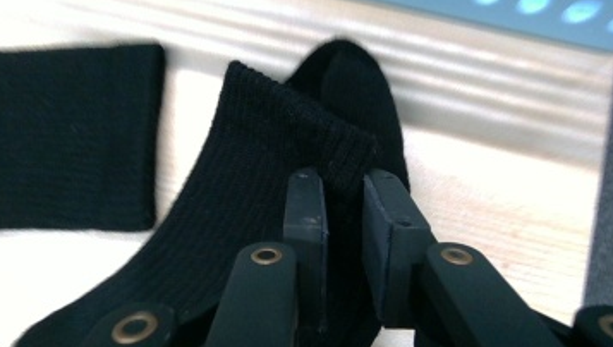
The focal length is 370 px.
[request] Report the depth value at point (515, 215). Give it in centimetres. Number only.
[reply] 13.5
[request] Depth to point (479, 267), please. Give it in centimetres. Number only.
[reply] 6.7
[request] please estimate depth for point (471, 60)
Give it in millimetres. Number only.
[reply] 145
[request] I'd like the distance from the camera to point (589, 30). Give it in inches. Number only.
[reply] 5.2
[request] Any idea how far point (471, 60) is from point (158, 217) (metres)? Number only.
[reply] 0.133
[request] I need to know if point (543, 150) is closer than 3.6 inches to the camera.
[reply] no
